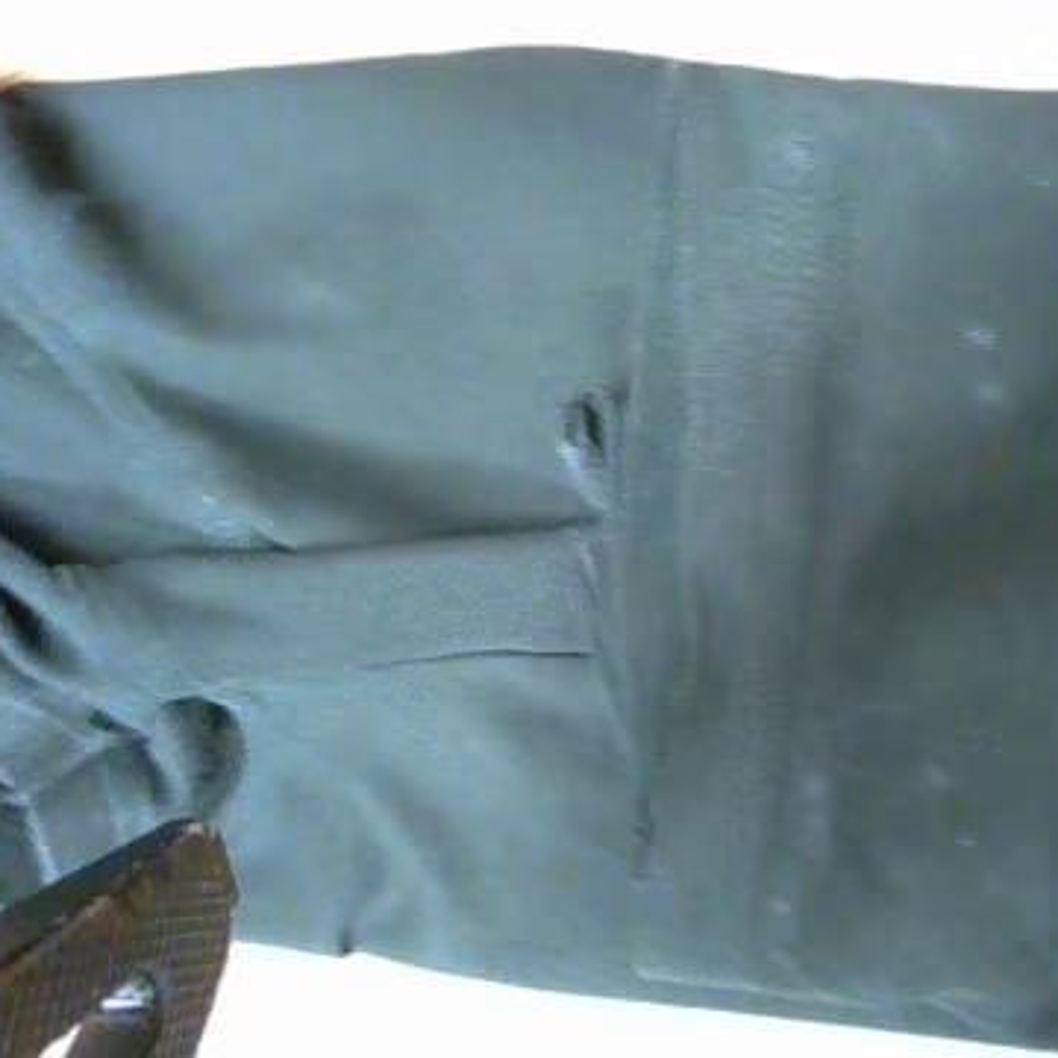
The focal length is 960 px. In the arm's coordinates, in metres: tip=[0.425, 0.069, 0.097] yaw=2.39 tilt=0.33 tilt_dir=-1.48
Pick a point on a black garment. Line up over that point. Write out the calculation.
Black garment: at (683, 498)
Spot straight below the gripper: (786, 611)
Gap right in the image ≈ -0.020 m
Gap up in the image ≈ 0.021 m
Image right, in the arm's axes = (cos(yaw), sin(yaw)) = (cos(2.39), sin(2.39)) = (-0.731, 0.683)
Image up, in the arm's axes = (-sin(yaw), cos(yaw)) = (-0.683, -0.731)
Move = gap right × image right + gap up × image up = -0.020 × (-0.731, 0.683) + 0.021 × (-0.683, -0.731) = (0.000, -0.029) m
Goal = tip + move = (0.425, 0.069) + (0.000, -0.029) = (0.425, 0.040) m
Length of the move = √(0.000² + (-0.029)²) = 0.029 m
Lined up before the move (within 0.02 m)? 0.029 ≥ 0.02, so no
